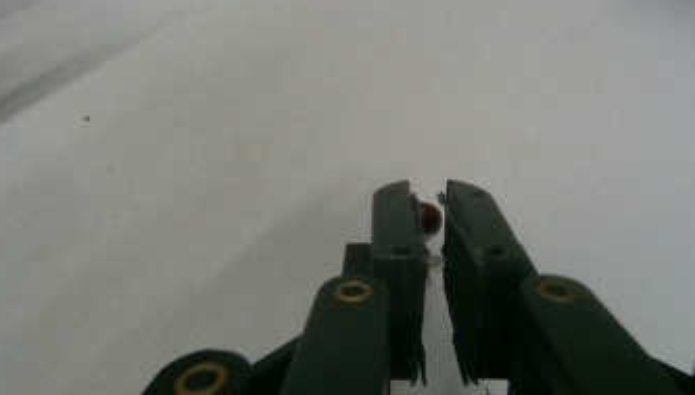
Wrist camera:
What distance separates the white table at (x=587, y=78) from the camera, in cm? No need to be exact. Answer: ~16cm.
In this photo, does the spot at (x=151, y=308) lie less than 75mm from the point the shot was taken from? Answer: No.
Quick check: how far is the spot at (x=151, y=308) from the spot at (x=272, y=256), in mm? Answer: ~32mm.
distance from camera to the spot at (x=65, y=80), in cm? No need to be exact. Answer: ~15cm.
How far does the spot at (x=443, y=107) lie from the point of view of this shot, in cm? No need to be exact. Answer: ~15cm.
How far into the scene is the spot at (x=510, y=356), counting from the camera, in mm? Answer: ~76mm.
